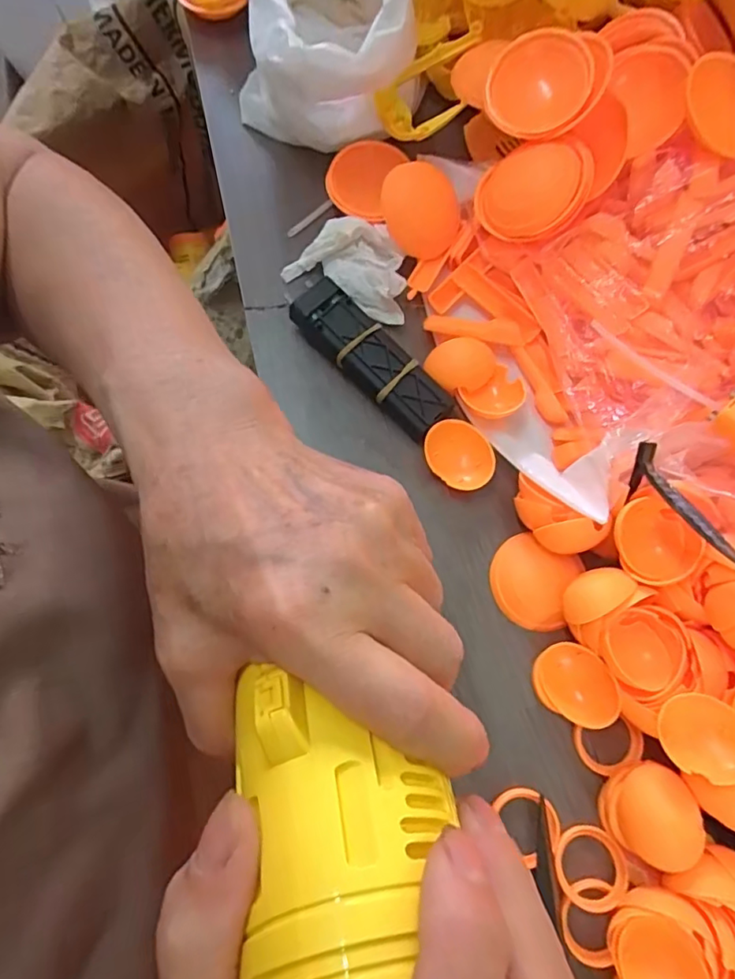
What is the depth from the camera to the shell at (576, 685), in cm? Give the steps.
Opposite edges: (532, 685), (616, 685)
Real span across the view ≈ 4.4 cm
Apparent span = 616 − 532 = 84 px
Focal length ≈ 550 px
Depth = focal length × real span ÷ apparent span = 550 × 4.4 ÷ 84 = 28.8 cm
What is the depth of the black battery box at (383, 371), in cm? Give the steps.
Opposite edges: (301, 294), (441, 421)
Real span across the view ≈ 11.1 cm
Apparent span = √((441 − 301)² + (421 − 294)²) = 189 px
Depth = focal length × real span ÷ apparent span = 550 × 11.1 ÷ 189 = 32.3 cm
